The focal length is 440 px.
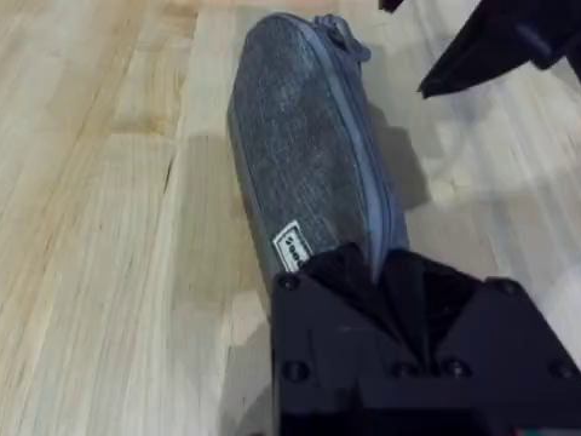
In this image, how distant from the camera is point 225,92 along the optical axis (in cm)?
35.1

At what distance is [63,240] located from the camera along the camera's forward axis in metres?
0.254

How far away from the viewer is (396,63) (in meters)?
0.417

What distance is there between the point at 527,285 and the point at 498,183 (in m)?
0.087

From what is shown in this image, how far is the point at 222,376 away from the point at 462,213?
20.8 cm

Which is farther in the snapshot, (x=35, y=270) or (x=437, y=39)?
(x=437, y=39)

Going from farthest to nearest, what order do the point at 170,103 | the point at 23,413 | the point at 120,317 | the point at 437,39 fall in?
the point at 437,39, the point at 170,103, the point at 120,317, the point at 23,413

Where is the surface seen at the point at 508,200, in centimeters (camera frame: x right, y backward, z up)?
(16.5, -34.5, 1.3)

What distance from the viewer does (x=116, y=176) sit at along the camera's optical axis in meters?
0.286

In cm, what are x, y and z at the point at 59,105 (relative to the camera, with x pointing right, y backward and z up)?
(-16.7, -31.0, 8.1)

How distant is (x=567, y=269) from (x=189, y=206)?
26.4 cm

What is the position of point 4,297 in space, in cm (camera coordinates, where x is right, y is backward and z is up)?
(-15.5, -22.8, -4.3)

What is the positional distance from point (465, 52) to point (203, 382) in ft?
0.697

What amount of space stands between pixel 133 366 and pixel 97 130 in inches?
6.70

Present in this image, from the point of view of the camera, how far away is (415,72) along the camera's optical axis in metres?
0.415

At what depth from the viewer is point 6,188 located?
0.265 metres

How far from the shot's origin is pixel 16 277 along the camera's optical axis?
9.28 inches

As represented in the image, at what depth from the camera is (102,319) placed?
0.764ft

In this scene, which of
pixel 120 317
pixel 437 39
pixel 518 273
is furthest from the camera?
pixel 437 39

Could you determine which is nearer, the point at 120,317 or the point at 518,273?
the point at 120,317

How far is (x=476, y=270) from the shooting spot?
0.991 feet

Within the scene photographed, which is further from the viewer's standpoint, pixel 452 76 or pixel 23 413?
pixel 452 76

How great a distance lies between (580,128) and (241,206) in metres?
0.326
